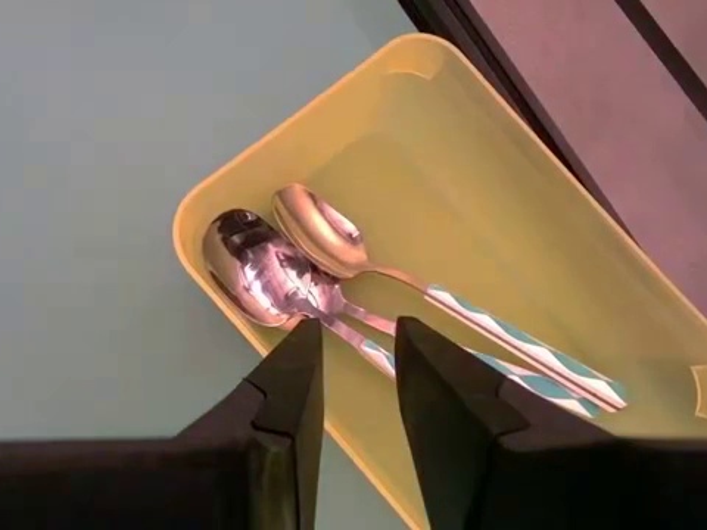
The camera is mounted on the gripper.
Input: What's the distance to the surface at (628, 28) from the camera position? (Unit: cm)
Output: approx. 105.4 cm
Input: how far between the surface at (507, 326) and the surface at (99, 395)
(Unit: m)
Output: approx. 0.182 m
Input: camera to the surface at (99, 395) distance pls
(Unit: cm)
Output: approx. 19.3 cm
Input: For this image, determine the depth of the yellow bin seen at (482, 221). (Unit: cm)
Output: approx. 23.8 cm
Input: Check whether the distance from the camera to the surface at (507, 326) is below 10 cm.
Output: no
